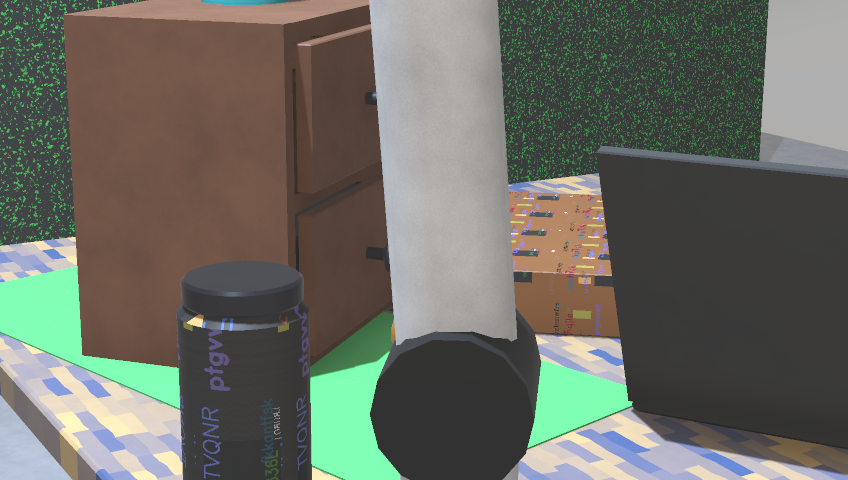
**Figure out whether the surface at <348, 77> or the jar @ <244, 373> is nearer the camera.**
The jar @ <244, 373>

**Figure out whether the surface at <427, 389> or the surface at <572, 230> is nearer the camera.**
The surface at <427, 389>

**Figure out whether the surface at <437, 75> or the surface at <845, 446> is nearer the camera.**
The surface at <437, 75>

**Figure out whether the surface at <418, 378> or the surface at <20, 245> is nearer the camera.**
The surface at <418, 378>

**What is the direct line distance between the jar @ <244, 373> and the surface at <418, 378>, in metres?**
0.138 m

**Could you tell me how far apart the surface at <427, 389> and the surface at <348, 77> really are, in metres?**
0.438 m

